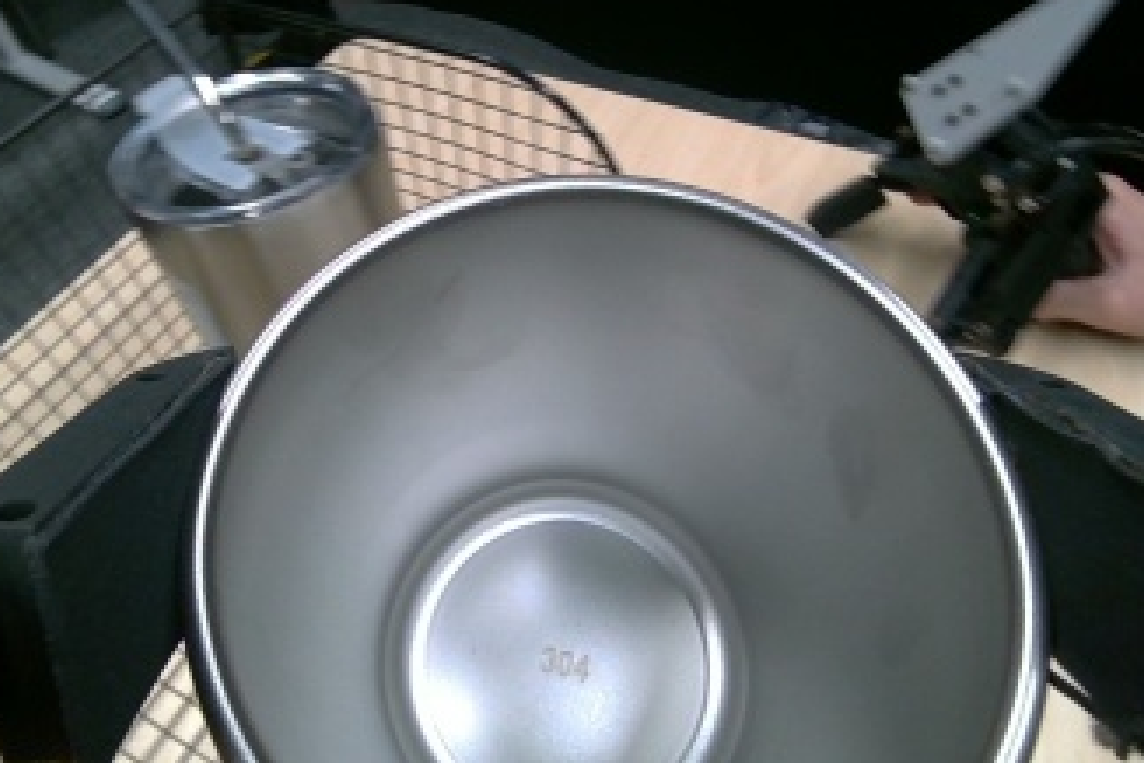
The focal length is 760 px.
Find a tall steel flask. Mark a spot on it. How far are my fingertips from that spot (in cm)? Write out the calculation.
Where the fingertips would meet: at (586, 397), depth ≈ 11.4 cm
Tall steel flask: at (246, 218), depth ≈ 22.3 cm
Forward = object depth − fingertip depth = 22.3 − 11.4 = 10.9 cm
Right of the fingertips ≈ -9.1 cm
Down from the fingertips ≈ -4.5 cm
Distance = √(forward² + right² + down²) = √(10.9² + (-9.1)² + (-4.5)²) = 14.9 cm
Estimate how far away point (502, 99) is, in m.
0.563
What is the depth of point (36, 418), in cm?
39.4
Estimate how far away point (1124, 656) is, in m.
0.068
